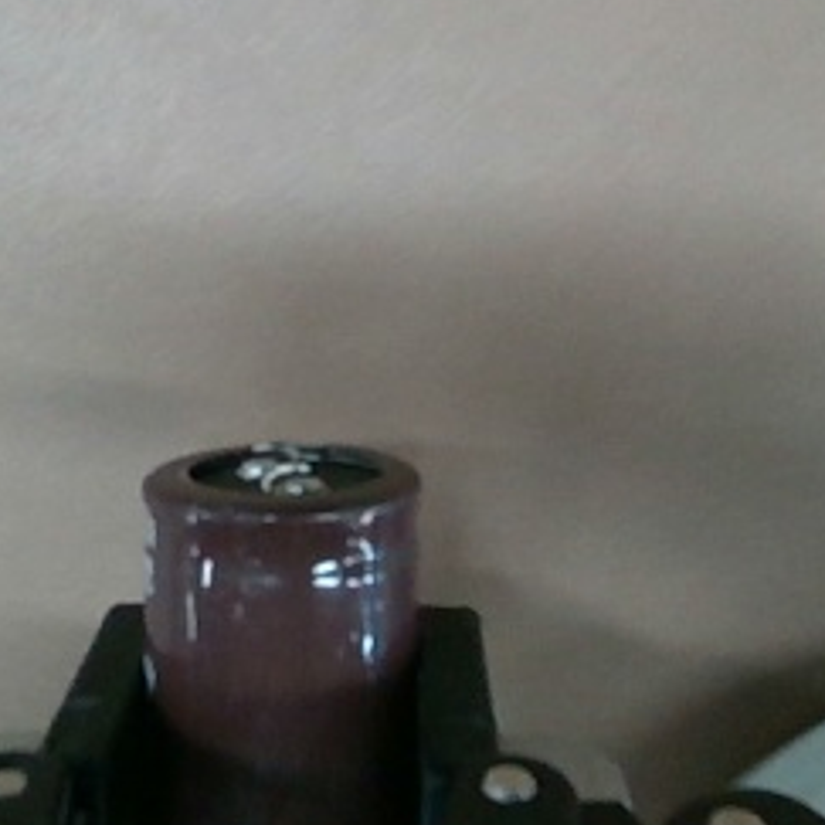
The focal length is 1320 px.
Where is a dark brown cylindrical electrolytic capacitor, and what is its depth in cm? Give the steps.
Location: (280, 541)
Endpoints: (174, 738), (409, 738)
Span in pixels = 409 − 174 = 235 px
Physical span ≈ 2.4 cm
Depth = focal length × physical span / span in pixels = 1320 × 2.4 / 235 = 13.5 cm
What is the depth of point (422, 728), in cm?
13.2
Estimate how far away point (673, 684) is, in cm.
18.1
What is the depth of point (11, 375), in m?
0.18
